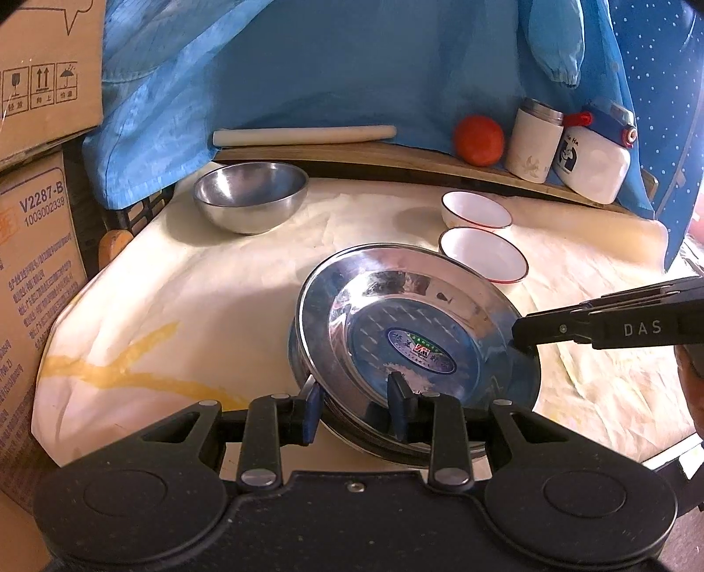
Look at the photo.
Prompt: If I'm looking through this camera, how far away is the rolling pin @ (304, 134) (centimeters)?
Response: 36.6 centimeters

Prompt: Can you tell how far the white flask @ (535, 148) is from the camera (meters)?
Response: 0.345 meters

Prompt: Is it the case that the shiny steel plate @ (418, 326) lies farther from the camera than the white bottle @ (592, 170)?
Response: No

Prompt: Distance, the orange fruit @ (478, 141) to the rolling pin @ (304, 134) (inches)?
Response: 8.6 inches

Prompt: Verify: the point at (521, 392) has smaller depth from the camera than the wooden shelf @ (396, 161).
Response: Yes

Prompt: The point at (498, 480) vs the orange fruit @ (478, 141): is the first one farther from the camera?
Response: No

